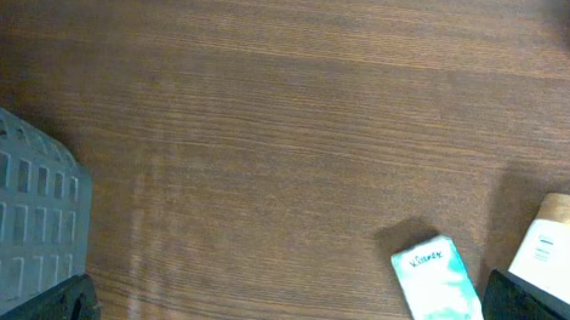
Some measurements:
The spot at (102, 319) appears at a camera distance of 383 mm.
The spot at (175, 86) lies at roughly 425 mm from the camera.
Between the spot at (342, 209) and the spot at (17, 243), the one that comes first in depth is the spot at (17, 243).
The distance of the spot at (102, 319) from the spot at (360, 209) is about 271 mm.
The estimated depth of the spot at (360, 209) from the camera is 379 mm.
